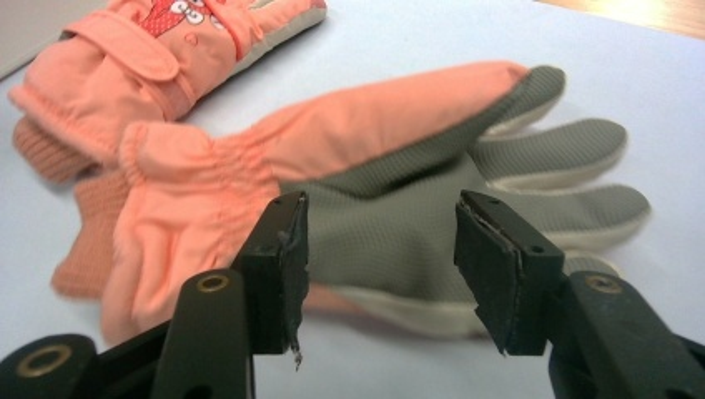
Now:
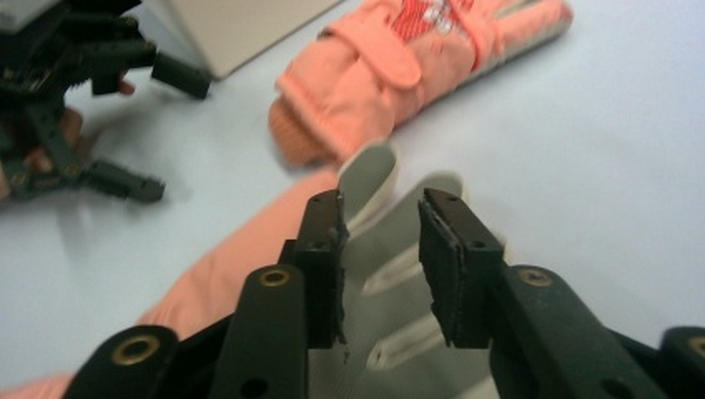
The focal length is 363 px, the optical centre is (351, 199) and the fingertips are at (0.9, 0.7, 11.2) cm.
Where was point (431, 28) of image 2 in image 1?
[181, 21]
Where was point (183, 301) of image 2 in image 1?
out of view
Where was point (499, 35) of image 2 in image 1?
[255, 23]
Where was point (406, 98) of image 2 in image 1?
[170, 92]
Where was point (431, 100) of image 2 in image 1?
[203, 93]
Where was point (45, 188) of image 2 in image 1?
out of view
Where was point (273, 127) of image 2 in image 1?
[17, 143]
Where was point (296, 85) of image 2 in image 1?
[30, 93]
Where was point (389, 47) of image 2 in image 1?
[138, 42]
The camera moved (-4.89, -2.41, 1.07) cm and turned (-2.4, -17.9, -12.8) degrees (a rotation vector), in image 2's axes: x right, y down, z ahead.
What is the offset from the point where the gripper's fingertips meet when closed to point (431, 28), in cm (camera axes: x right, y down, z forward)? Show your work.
Same point in image 1: (181, 21)
Lens distortion: small
Without the rotation = (181, 21) rotated by (2.4, 17.9, 12.8) degrees = (344, -4)
Shift in x = 344 - 431 = -87 px
Pixels from centre = 344 - 351 = -7 px
Depth = (focal length × move right - pixels from centre × move ahead) / shift = (363 × (-4.89) - (-7) × 1.07) / (-87) = (-1775.07 - (-7.49)) / (-87) = -1767.58 / (-87) = 20.3 cm
Right of the camera = (x - centre x) × depth / focal length = (431 - 351) × 20.3 / 363 = 4.5 cm
Down from the camera = (y - centre y) × depth / focal length = (28 - 199) × 20.3 / 363 = -9.6 cm
From the fingertips = (right, down, depth) - fingertips = (4.5, -9.6, 20.3) - (0.9, 0.7, 11.2) = (3.6, -10.3, 9.1) cm
Is that point where the fingertips would close? no
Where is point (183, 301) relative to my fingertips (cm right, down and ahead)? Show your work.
Same point in image 1: out of view, so can't triangulate
Estimated depth ≈ 18.4 cm
Right of the camera ≈ -8.6 cm
Down from the camera ≈ 5.3 cm
From the fingertips = (right, down, depth) - fingertips = (-8.6, 5.3, 18.4) - (0.9, 0.7, 11.2) = (-9.5, 4.6, 7.2) cm
Is that point where the fingertips would close? no
